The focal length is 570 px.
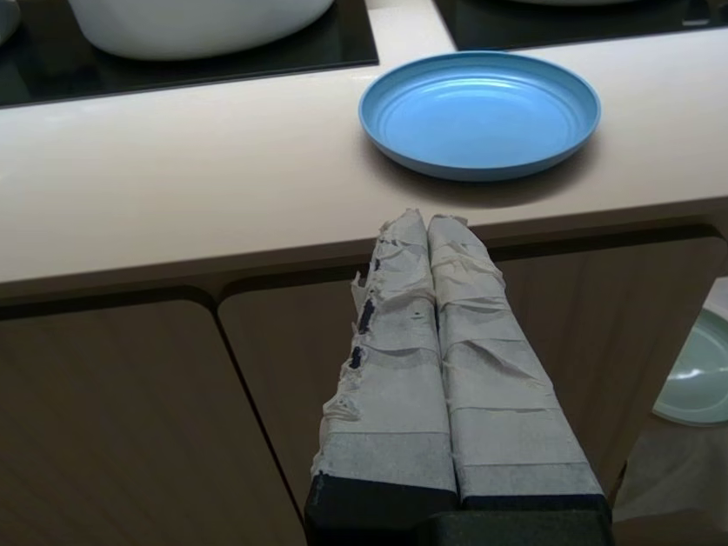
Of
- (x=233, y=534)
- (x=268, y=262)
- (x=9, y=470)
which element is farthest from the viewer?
(x=233, y=534)

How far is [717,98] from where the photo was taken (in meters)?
0.491

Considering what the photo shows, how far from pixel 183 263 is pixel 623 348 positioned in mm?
387

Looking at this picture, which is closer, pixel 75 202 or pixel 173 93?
pixel 75 202

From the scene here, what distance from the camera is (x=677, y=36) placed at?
0.586 m

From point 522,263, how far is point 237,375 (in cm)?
25.2

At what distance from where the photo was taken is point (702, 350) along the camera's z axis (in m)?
0.766

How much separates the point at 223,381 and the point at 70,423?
0.154m

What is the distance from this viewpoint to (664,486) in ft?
2.450

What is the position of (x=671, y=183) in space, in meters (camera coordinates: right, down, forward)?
(0.229, -0.067, 0.411)

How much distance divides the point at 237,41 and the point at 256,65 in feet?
0.100

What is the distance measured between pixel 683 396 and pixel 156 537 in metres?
0.684

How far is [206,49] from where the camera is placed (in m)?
0.605

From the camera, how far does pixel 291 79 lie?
585 mm

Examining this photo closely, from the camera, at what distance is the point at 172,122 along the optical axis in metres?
0.542

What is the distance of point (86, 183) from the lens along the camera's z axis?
1.583 feet

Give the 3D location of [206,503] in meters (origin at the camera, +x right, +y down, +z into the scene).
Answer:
(-0.175, 0.257, 0.635)

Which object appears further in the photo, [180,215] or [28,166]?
[28,166]

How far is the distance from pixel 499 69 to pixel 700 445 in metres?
0.544

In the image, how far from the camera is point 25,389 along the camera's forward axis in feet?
1.571

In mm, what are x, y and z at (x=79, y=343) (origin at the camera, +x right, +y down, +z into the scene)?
(-222, 55, 445)

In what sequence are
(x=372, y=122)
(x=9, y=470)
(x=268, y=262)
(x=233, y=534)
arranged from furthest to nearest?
(x=233, y=534), (x=9, y=470), (x=372, y=122), (x=268, y=262)
